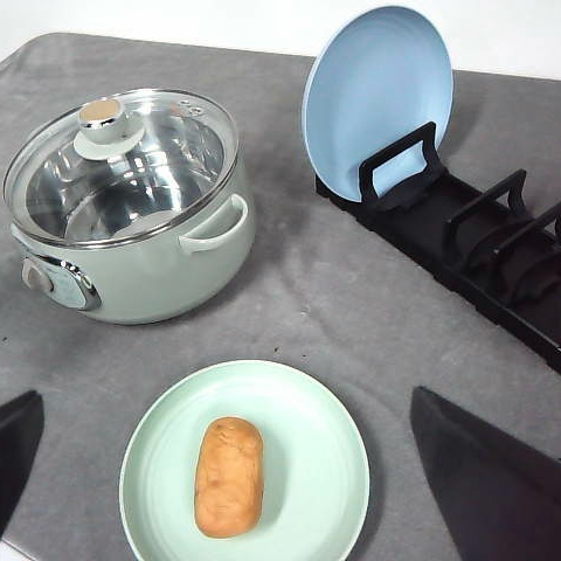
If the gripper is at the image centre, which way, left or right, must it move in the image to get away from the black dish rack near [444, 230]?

left

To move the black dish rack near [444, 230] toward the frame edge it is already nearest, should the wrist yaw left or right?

left

